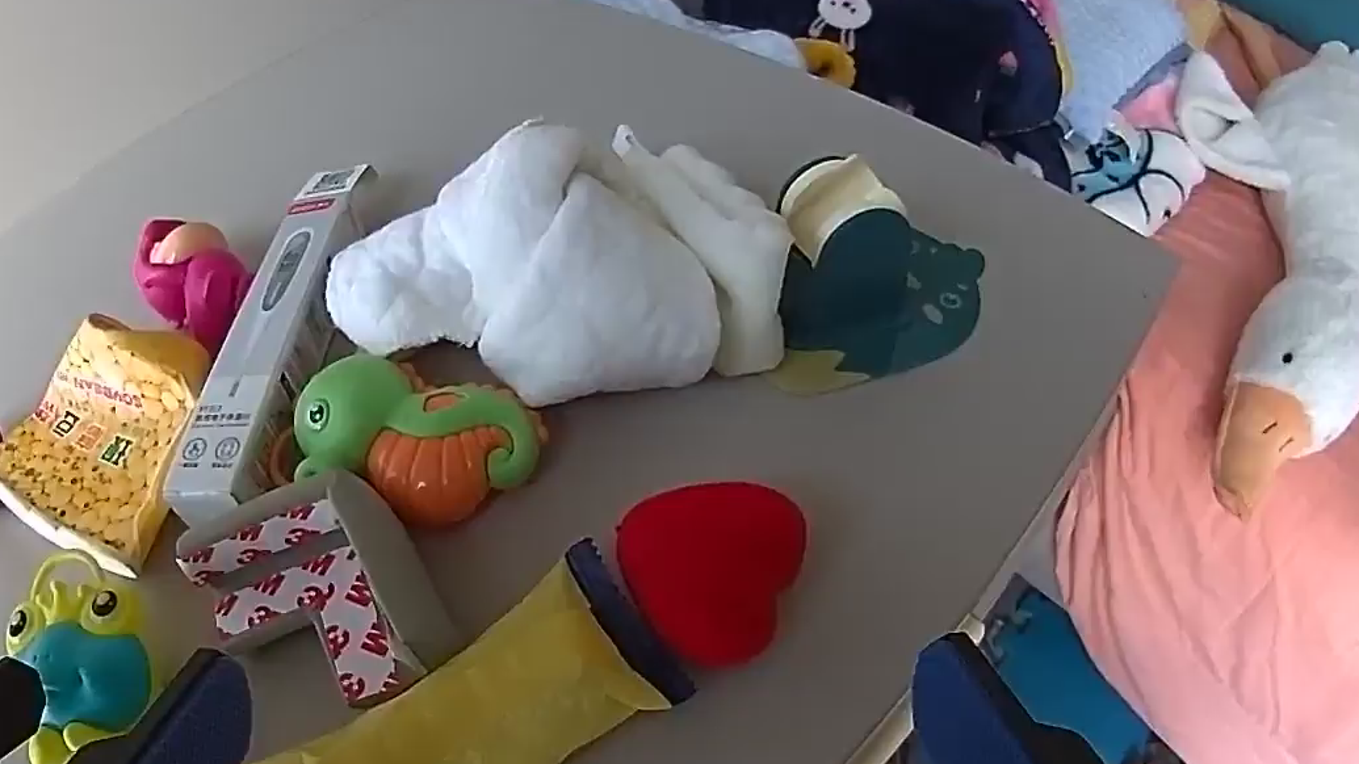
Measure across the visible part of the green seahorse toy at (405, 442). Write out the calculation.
Physical span ≈ 7.1 cm
Opposite edges: (295, 414), (530, 475)
Span in the image = √((530 - 295)² + (475 - 414)²) = 243 px
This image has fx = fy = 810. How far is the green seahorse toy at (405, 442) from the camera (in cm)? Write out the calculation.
Depth = focal length × physical span / span in the image = 810 × 7.1 / 243 = 23.7 cm
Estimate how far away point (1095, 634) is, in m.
0.740
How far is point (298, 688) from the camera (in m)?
0.200
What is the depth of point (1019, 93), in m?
0.455
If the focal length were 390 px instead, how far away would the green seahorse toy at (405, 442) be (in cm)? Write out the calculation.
Depth = focal length × physical span / span in the image = 390 × 7.1 / 243 = 11.4 cm
